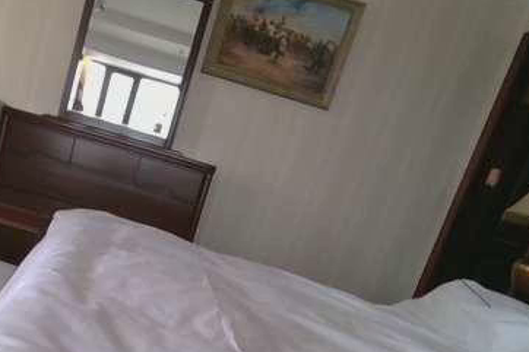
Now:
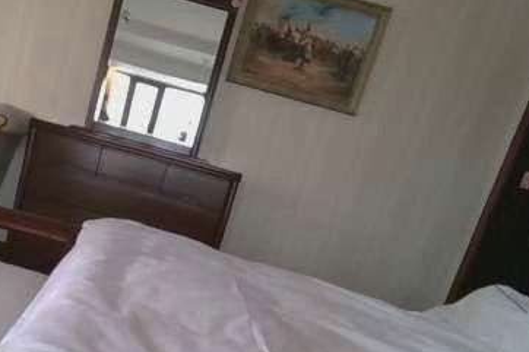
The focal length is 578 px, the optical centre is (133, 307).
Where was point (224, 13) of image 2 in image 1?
[199, 4]
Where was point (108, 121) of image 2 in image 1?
[83, 111]
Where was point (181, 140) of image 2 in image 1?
[156, 132]
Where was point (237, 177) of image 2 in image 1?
[211, 169]
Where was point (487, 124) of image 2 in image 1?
[455, 122]
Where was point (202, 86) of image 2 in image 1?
[177, 78]
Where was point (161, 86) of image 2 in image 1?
[136, 77]
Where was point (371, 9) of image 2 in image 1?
[346, 4]
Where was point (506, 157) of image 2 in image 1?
[473, 154]
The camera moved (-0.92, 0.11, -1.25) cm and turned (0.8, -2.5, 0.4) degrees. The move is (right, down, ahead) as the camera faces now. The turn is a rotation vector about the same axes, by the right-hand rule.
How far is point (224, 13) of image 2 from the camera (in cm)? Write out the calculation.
In image 1: (199, 4)
Lens distortion: small
Corrected for the turn = (199, 4) rotated by (-0.8, 2.5, -0.4) degrees = (222, 12)
Disparity in x = 222 - 224 = -2 px, too small to triangulate
Estimated depth ≈ 326.0 cm
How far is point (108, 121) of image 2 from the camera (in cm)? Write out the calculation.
In image 1: (83, 111)
Lens distortion: small
Corrected for the turn = (83, 111) rotated by (-0.8, 2.5, -0.4) degrees = (107, 121)
Disparity in x = 107 - 108 = -1 px, too small to triangulate
Estimated depth ≈ 342.8 cm
